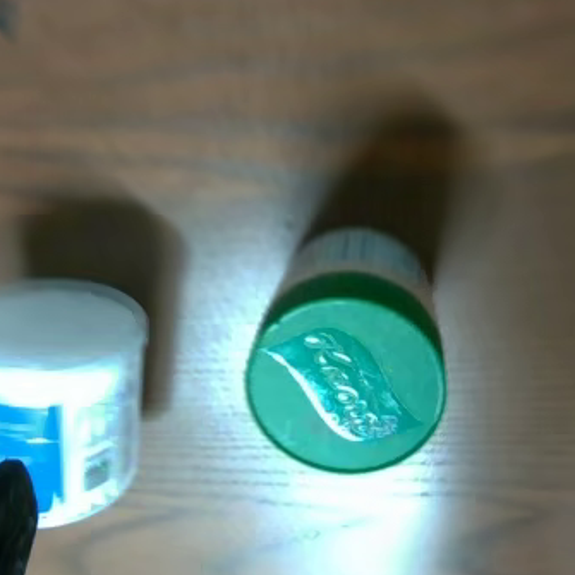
Question: For alignment with the green cap, is a left correction of the hand required? Return a boolean.
Answer: false

Question: Advance the TCP 5 centimetres along its approach direction: would it remain short of the green cap? Return a boolean.
Answer: true

